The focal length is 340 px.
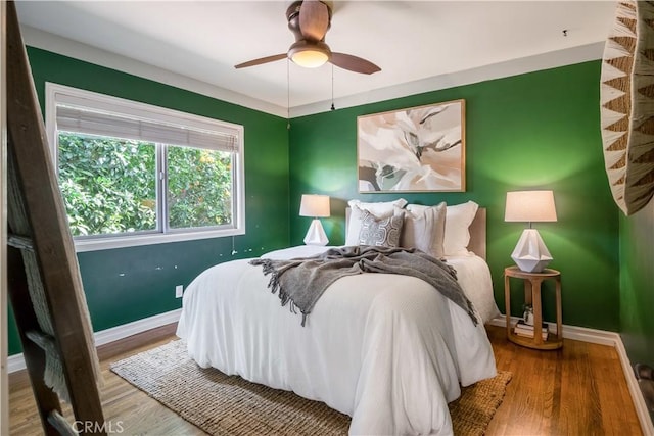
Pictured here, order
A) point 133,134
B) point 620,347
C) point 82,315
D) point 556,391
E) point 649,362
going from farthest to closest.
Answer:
point 133,134 → point 620,347 → point 556,391 → point 649,362 → point 82,315

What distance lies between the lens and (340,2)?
7.09ft

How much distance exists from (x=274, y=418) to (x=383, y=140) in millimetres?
3002

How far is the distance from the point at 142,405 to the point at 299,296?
114 centimetres

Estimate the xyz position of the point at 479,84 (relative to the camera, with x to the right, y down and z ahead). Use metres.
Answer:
(1.50, -1.32, 3.32)

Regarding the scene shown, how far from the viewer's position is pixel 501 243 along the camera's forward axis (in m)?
3.23

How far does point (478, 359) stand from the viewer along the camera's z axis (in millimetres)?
1916

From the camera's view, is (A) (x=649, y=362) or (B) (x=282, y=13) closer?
(A) (x=649, y=362)

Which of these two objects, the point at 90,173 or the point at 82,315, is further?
the point at 90,173

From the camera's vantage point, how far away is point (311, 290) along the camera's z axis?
6.15ft

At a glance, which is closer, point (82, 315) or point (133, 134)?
point (82, 315)

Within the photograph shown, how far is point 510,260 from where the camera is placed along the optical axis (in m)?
3.19

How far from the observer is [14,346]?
2.44 m

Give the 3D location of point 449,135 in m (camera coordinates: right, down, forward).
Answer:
(1.26, -0.85, 3.47)

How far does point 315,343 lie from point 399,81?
297 centimetres

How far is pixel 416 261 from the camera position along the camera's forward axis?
2197 mm

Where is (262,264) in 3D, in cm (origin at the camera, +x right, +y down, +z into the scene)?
(-44, 32, 228)

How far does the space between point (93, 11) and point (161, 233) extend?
1910mm

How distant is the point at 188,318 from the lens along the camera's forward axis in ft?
8.01

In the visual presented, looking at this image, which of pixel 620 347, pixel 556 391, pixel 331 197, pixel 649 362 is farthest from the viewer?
pixel 331 197

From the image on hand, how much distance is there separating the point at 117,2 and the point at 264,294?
82.7 inches

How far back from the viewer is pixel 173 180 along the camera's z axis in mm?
3496

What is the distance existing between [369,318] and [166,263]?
251 cm
